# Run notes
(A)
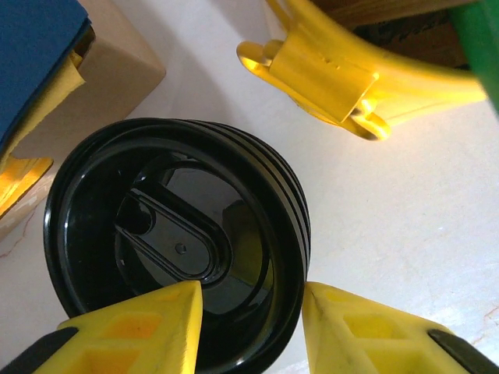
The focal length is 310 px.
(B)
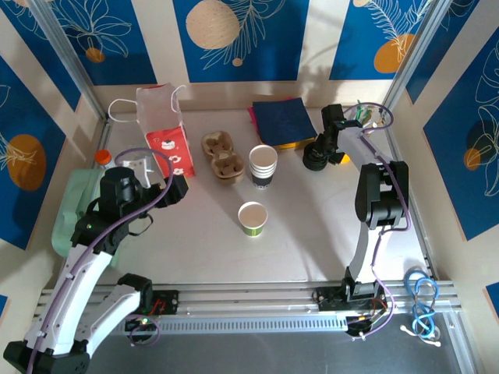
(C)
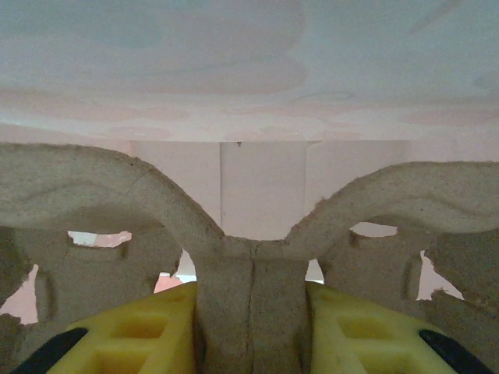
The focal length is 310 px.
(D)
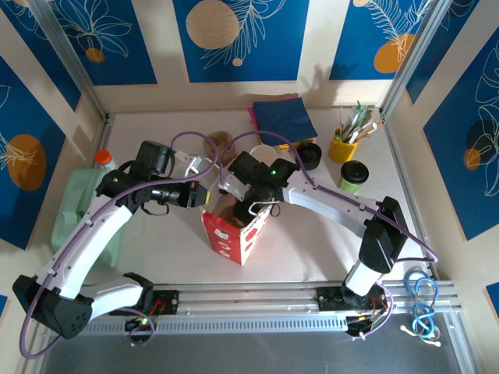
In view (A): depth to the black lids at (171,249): 11.0 cm.
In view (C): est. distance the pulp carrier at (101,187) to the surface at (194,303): 3.6 cm.
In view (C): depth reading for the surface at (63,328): 9.1 cm.
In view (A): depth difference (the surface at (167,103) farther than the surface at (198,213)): 5.9 cm.
